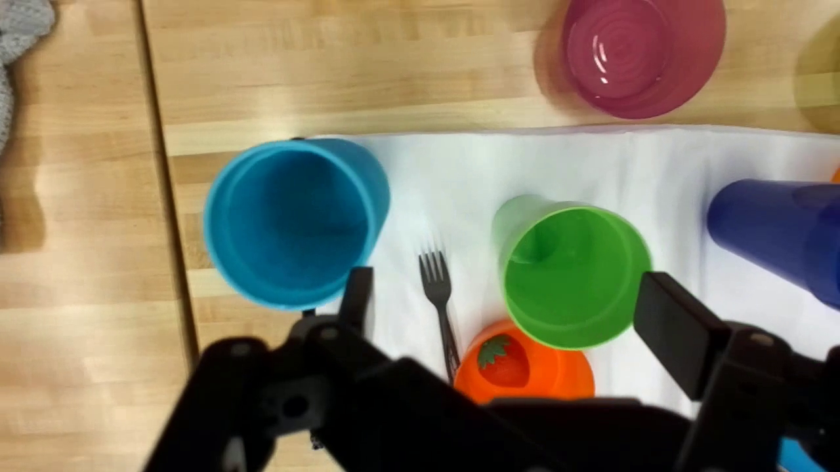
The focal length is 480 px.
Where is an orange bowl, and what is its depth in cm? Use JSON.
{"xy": [558, 377], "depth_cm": 44.3}
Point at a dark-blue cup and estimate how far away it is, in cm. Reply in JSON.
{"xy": [774, 229], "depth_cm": 33.5}
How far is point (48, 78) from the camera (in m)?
0.42
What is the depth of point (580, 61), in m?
0.41
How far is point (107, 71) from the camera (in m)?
0.42
